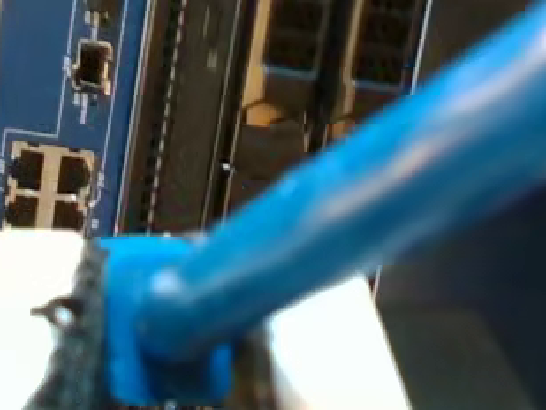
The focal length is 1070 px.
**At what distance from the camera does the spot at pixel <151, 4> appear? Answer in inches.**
Close to 13.0 in.

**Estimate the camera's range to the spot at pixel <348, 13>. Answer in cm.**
Maybe 33.5 cm.

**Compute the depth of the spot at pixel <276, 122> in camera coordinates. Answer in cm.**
It's 33.4 cm away.

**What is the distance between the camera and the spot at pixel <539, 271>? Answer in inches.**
About 16.2 in from the camera.

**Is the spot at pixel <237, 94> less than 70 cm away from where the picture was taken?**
yes

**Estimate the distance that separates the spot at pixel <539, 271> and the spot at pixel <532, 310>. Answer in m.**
Around 0.015 m.

